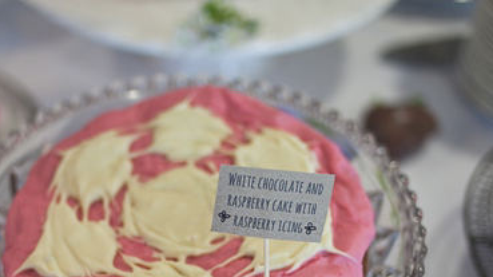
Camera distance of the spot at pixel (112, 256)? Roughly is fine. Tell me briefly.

The camera is separated from the spot at pixel (112, 256) by 65 cm.

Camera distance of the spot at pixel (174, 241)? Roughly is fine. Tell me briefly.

The camera is separated from the spot at pixel (174, 241) by 65 cm.

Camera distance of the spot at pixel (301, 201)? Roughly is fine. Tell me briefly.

The camera is separated from the spot at pixel (301, 201) by 59 cm.

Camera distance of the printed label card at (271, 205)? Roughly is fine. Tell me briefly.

The camera is separated from the printed label card at (271, 205) by 59 cm.

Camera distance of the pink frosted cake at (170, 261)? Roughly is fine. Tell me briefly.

The camera is separated from the pink frosted cake at (170, 261) by 64 cm.

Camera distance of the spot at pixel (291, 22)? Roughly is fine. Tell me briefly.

The camera is separated from the spot at pixel (291, 22) by 93 cm.

